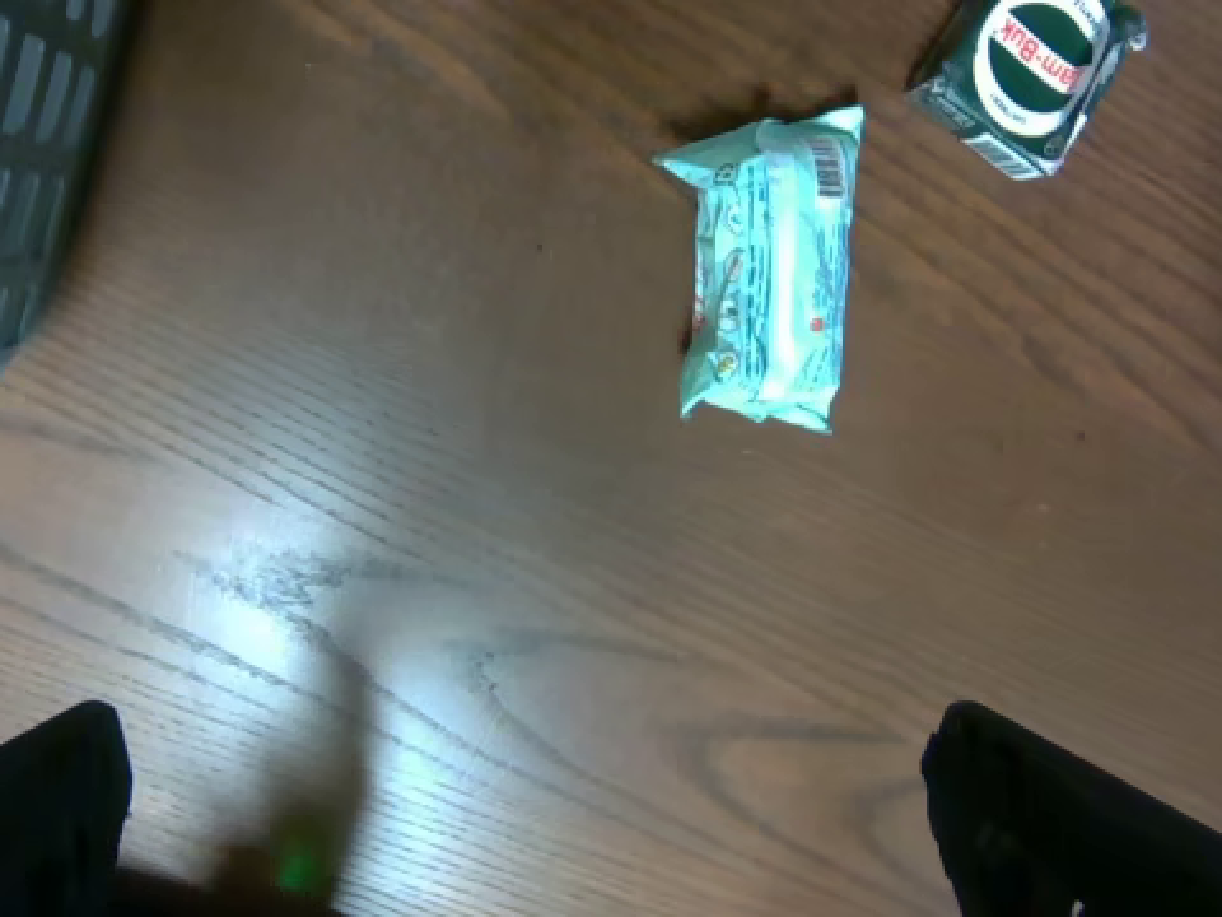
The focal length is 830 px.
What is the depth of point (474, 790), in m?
0.39
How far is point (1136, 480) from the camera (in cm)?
37.6
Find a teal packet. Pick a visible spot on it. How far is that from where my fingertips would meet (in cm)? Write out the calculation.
Where the fingertips would meet: pixel (513, 753), depth ≈ 9.5 cm
Teal packet: pixel (772, 174), depth ≈ 29.9 cm
Forward = object depth - fingertip depth = 29.9 - 9.5 = 20.4 cm
Right of the fingertips ≈ 9.2 cm
Down from the fingertips ≈ -13.8 cm
Straight-line distance = √(forward² + right² + down²) = √(20.4² + 9.2² + (-13.8)²) = 26.3 cm
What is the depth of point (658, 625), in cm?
37.4
